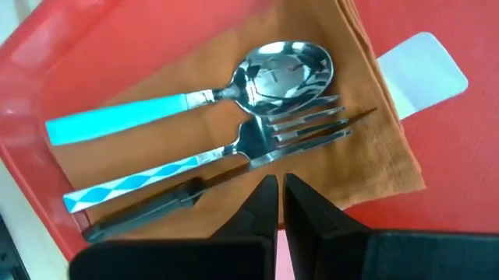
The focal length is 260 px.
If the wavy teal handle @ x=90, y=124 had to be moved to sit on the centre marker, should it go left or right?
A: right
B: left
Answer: A
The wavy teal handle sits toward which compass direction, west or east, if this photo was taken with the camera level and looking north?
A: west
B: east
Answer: A
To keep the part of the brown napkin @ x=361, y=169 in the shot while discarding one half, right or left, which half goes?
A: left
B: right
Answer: A
